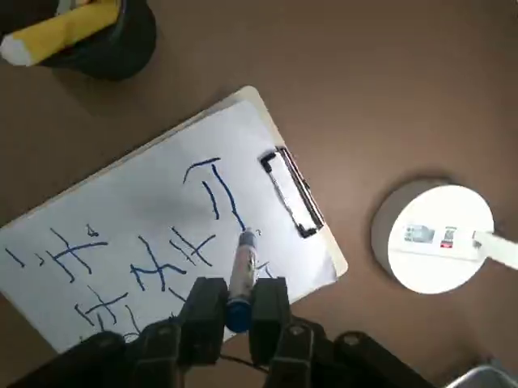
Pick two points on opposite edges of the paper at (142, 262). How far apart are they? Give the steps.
Actual size: about 27.7 cm
Edges: (29, 320), (276, 195)
Apparent size = sqrt((276 - 29)^2 + (320 - 195)^2) = 277 px
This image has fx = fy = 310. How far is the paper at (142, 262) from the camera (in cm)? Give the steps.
Depth = focal length * actual size / apparent size = 310 * 27.7 / 277 = 31.0 cm
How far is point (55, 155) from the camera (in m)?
0.280
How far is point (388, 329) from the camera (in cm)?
37.3
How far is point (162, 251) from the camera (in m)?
0.312
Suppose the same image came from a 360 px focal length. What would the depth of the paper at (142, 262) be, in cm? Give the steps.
Depth = focal length * actual size / apparent size = 360 * 27.7 / 277 = 36.0 cm
